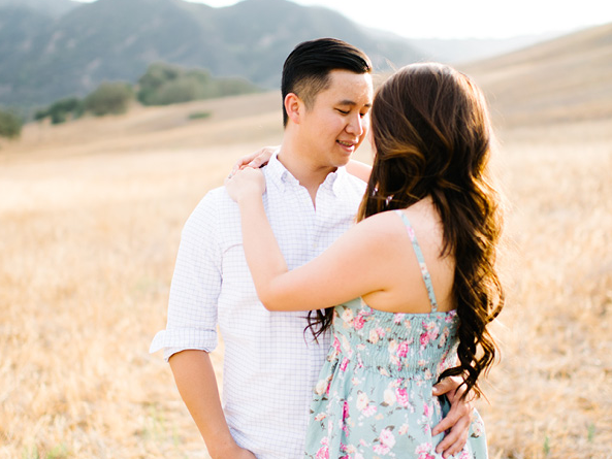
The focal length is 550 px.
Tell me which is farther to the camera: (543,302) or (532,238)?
(532,238)

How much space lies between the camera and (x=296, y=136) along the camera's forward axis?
2.26m

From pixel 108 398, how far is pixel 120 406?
11 centimetres

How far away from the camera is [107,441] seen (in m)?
3.83

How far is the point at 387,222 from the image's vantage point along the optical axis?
5.69 ft

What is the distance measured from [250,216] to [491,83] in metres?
43.8

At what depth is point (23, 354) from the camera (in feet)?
16.1

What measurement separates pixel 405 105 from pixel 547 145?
18.1 meters

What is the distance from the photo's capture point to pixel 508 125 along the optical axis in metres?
28.4

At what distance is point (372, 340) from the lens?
191 cm

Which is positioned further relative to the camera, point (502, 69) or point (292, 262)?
point (502, 69)

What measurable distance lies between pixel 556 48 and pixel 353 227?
204ft

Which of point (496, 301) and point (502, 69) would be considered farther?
point (502, 69)

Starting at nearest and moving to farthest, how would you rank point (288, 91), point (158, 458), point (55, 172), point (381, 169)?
point (381, 169) < point (288, 91) < point (158, 458) < point (55, 172)

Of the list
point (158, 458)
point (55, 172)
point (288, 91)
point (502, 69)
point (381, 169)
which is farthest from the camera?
point (502, 69)

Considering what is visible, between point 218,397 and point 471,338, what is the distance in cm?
95

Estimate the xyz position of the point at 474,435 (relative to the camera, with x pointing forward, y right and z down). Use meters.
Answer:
(2.18, 0.65, 0.79)

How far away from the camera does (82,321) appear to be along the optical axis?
5.69 m

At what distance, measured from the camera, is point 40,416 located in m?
4.03

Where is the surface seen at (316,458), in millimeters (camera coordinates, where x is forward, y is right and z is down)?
(1957, 35, 795)

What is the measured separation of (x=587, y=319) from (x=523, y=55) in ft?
198

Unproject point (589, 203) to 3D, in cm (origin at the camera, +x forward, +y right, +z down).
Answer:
(892, 453, -42)

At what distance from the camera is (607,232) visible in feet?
23.4
